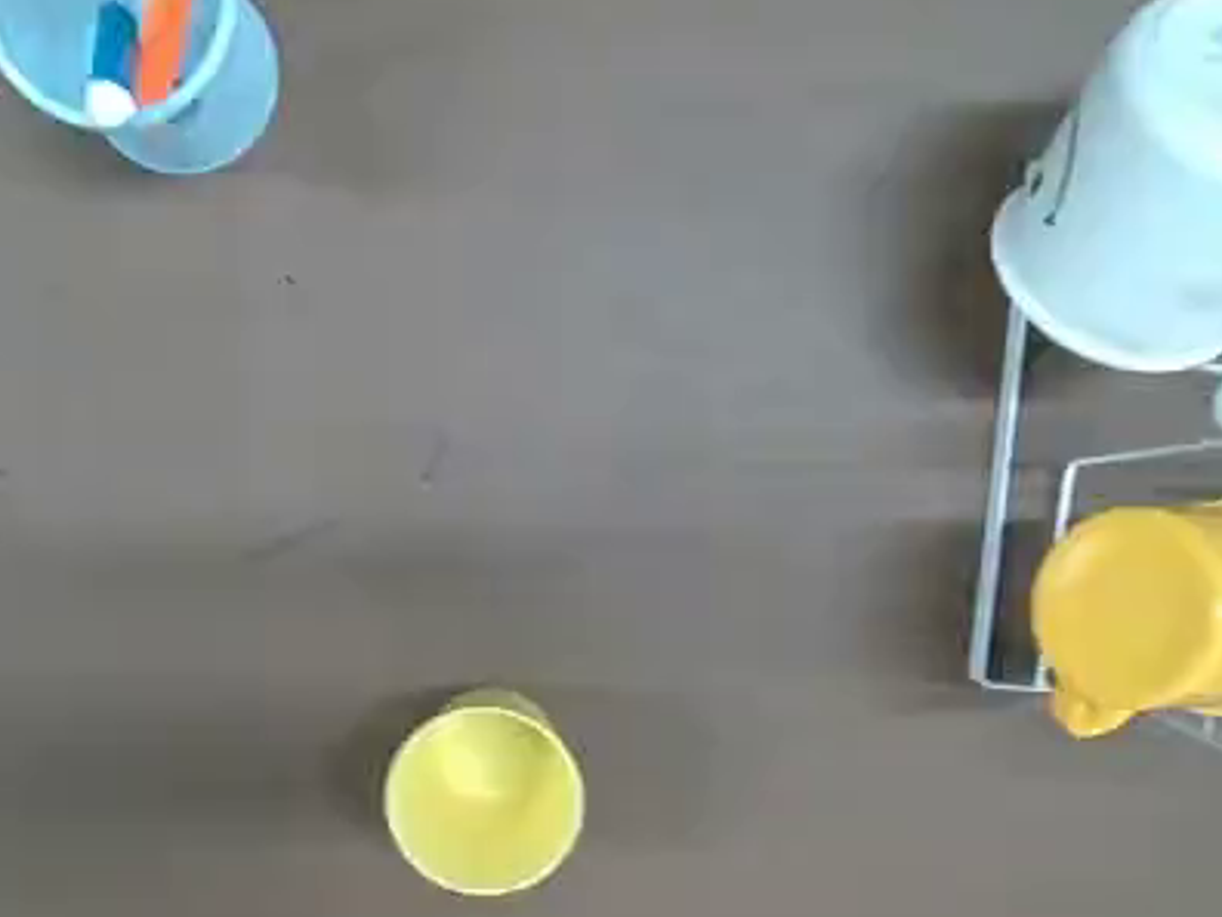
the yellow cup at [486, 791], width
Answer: 7.5 cm
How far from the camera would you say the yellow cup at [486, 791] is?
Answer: 48.1 cm
